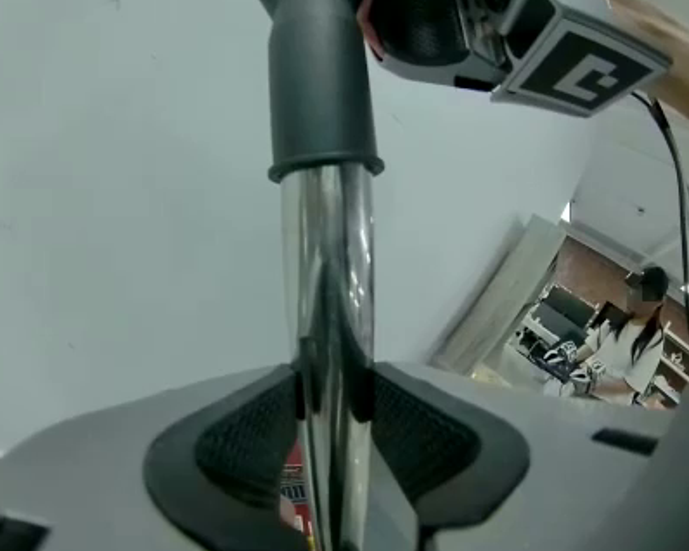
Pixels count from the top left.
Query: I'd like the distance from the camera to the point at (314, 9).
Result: 76 mm
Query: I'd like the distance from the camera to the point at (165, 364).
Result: 346 mm
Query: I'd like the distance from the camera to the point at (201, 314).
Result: 335 mm
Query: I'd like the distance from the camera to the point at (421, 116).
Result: 350 mm
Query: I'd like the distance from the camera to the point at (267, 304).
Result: 393 mm
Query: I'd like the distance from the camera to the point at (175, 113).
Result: 188 mm
